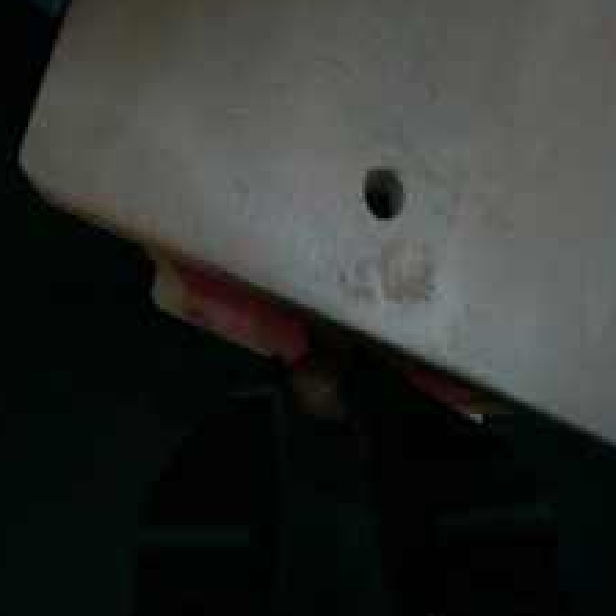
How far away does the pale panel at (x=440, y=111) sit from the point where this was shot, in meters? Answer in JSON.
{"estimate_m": 0.089}
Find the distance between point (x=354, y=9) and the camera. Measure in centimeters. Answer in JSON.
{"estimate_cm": 9.0}
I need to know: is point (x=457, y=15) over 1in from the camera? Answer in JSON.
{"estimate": true}
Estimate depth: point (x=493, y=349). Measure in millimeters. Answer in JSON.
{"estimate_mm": 85}
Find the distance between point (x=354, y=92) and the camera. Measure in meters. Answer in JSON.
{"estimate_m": 0.089}
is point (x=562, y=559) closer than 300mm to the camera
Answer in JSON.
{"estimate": true}
